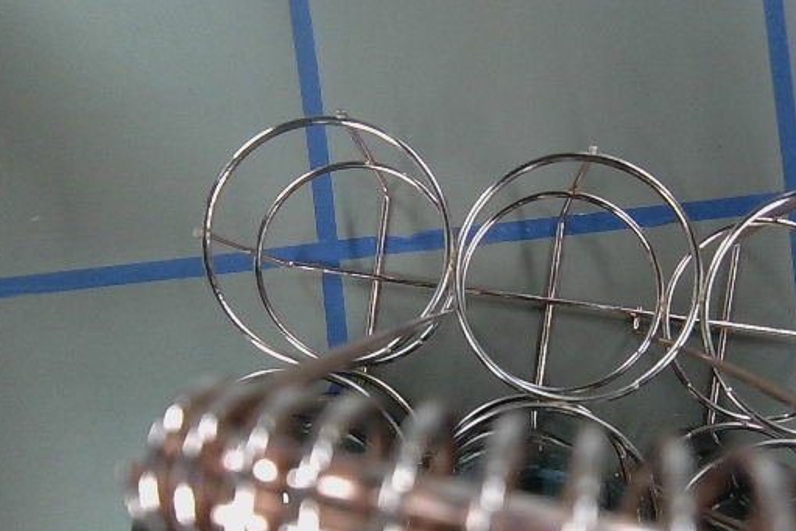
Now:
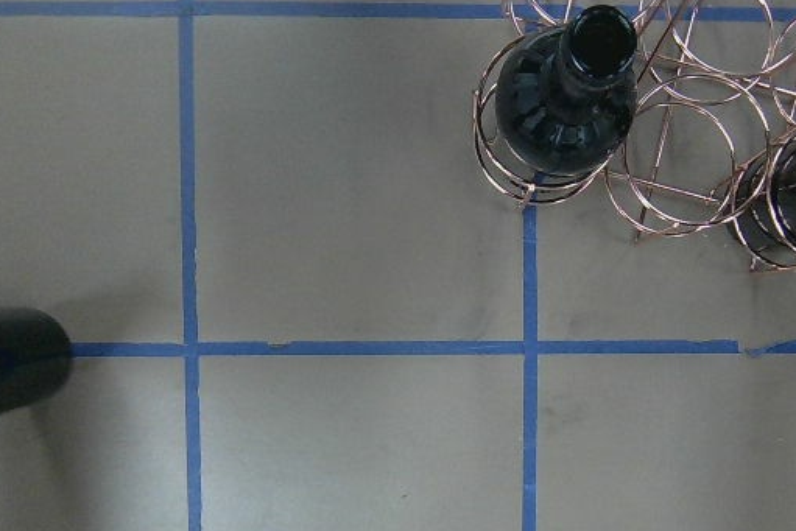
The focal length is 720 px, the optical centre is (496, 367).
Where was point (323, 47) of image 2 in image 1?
[46, 333]
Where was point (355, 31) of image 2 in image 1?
[88, 307]
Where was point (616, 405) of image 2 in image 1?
out of view
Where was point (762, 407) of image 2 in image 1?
out of view
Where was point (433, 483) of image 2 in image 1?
out of view
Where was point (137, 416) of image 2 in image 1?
out of view
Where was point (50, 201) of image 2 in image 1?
out of view
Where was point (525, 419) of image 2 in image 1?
out of view
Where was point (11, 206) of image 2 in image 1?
out of view
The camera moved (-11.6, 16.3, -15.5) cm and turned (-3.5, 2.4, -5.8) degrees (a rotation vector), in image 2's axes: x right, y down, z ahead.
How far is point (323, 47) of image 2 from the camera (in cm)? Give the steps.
In image 1: (46, 333)
Lens distortion: small
Without the rotation = (46, 333) rotated by (3.5, -2.4, 5.8) degrees = (8, 239)
Shift in x = 8 - 323 = -315 px
Pixels from centre = 8 - 496 = -488 px
Depth = (focal length * move right - pixels from centre * move ahead) / shift = (720 * (-11.6) - (-488) * (-15.5)) / (-315) = (-8352 - 7564) / (-315) = -15916 / (-315) = 50.5 cm
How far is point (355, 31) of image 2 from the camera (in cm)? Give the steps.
In image 1: (88, 307)
Lens distortion: small
Without the rotation = (88, 307) rotated by (3.5, -2.4, 5.8) degrees = (54, 216)
Shift in x = 54 - 355 = -301 px
Pixels from centre = 54 - 496 = -442 px
Depth = (focal length * move right - pixels from centre * move ahead) / shift = (720 * (-11.6) - (-442) * (-15.5)) / (-301) = (-8352 - 6851) / (-301) = -15203 / (-301) = 50.5 cm
